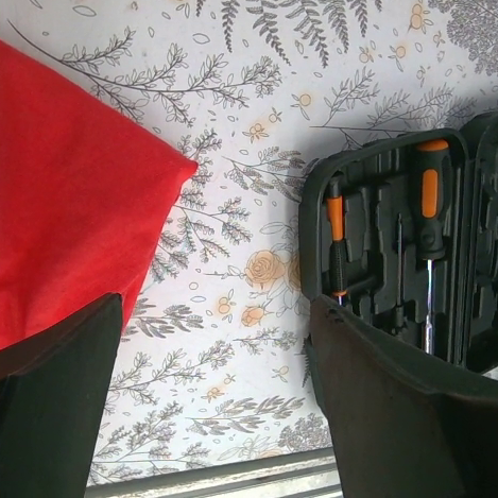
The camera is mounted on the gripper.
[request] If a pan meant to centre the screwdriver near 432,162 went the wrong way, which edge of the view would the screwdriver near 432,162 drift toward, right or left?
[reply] right
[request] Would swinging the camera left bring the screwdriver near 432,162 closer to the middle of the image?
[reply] no
